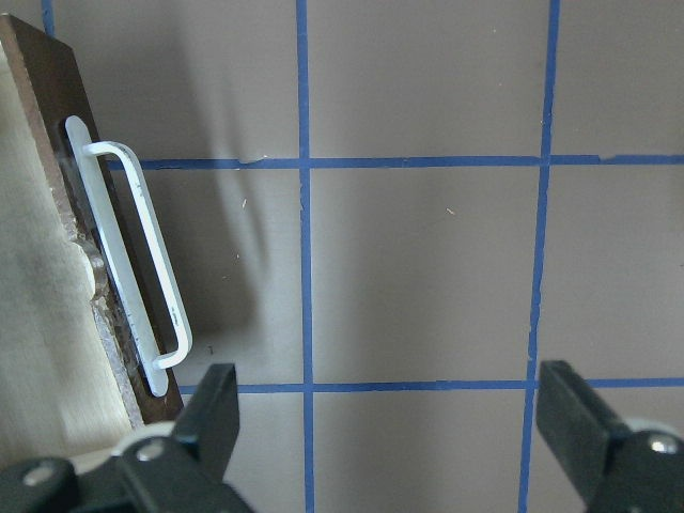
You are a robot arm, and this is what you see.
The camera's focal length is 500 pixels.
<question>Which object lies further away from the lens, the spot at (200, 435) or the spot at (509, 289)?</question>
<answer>spot at (509, 289)</answer>
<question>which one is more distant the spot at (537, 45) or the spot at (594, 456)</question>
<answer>spot at (537, 45)</answer>
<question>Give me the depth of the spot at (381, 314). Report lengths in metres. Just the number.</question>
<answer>0.517</answer>
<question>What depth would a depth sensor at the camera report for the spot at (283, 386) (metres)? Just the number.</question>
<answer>0.529</answer>
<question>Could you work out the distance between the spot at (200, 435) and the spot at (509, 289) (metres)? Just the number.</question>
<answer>0.447</answer>
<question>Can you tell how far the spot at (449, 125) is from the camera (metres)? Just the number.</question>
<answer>0.483</answer>
